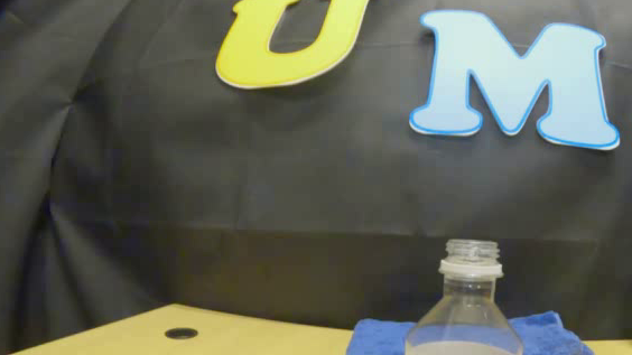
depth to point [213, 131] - 76.8cm
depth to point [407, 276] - 57.2cm
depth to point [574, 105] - 53.1cm
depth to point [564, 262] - 48.8cm
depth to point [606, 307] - 44.1cm
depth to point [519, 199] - 53.6cm
